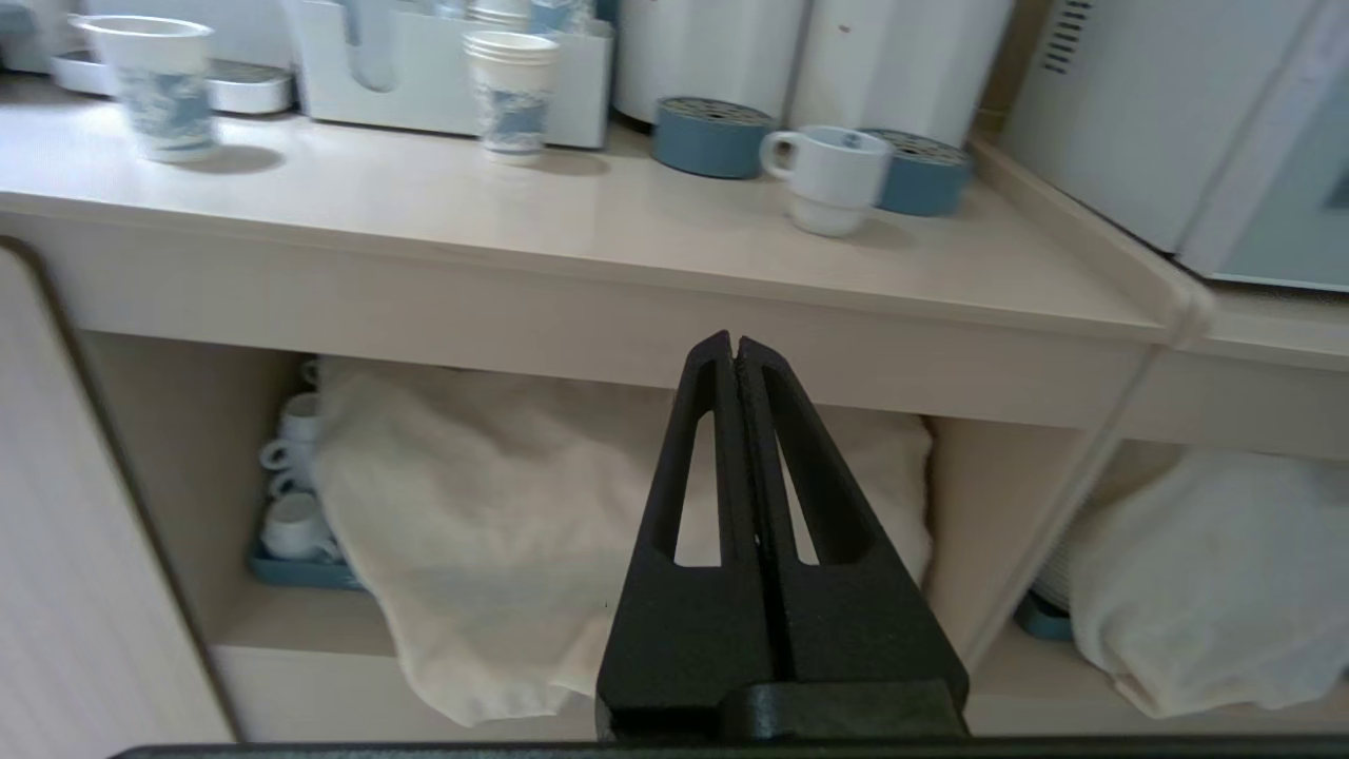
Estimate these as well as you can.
In the real world, how wide is the cup at 840,156?
=> 10.1 cm
What's the distance between the cup at 840,156 and the white cloth at 485,467?
=> 48.2 cm
What is the distance between the camera and the cup at 840,156?
=> 53.6 cm
